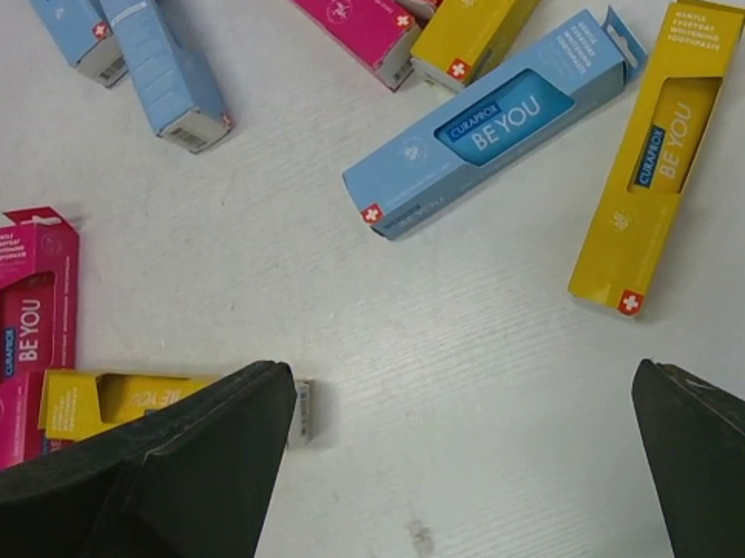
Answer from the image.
### Scanning sideways across the image, starting from which edge, left or right, would the yellow carton at (702, 33) turn up sooner?
[A] right
[B] left
[A] right

### If this photo were rotated 180 degrees, which side would the light blue carton at (545, 88) be on, right or left?
[A] left
[B] right
[A] left

### Suppose the picture is shown in a mirror. Does the yellow carton at (702, 33) then appear on the right?
[A] no
[B] yes
[A] no

### To tow the light blue carton at (545, 88) closer to the centre of the photo, which side of it should the rope be tied to, right or left?
[A] right
[B] left
[B] left

